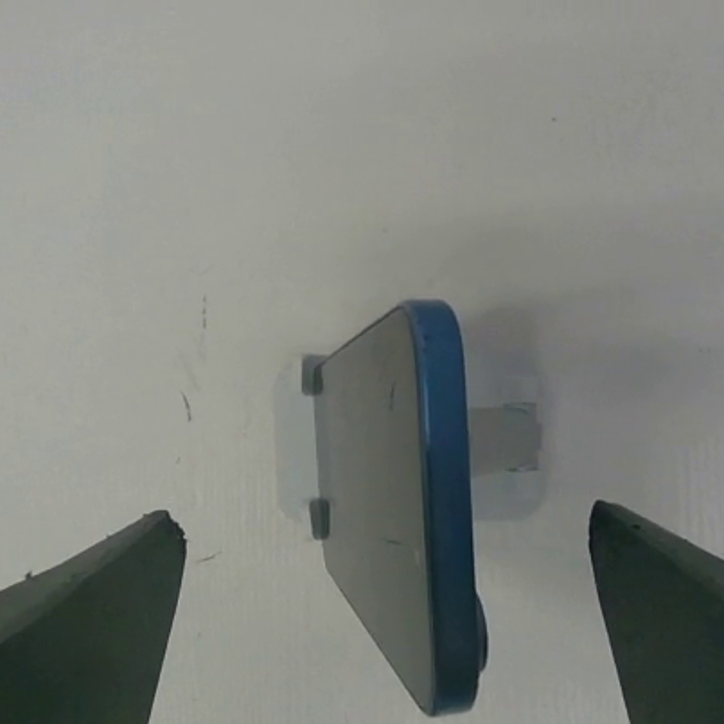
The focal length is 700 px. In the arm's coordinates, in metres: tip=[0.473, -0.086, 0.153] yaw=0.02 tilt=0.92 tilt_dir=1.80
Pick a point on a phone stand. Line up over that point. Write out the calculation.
Phone stand: at (512, 437)
Where the gripper would land: (385, 523)
Error right in the image ≈ 0.015 m
Error up in the image ≈ 0.020 m
Image right, in the arm's axes = (cos(yaw), sin(yaw)) = (cos(0.02), sin(0.02)) = (1.000, 0.020)
Image up, in the arm's axes = (-sin(yaw), cos(yaw)) = (-0.020, 1.000)
Move = error right × image right + error up × image up = 0.015 × (1.000, 0.020) + 0.020 × (-0.020, 1.000) = (0.015, 0.020) m
New position = tip + move = (0.473, -0.086) + (0.015, 0.020) = (0.488, -0.066) m
Length of the move = √(0.015² + 0.020²) = 0.025 m
Lined up before the move (within 0.02 m)? 0.025 ≥ 0.02, so no
